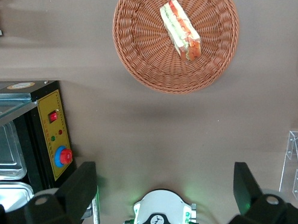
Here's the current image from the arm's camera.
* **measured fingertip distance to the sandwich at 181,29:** 37 centimetres
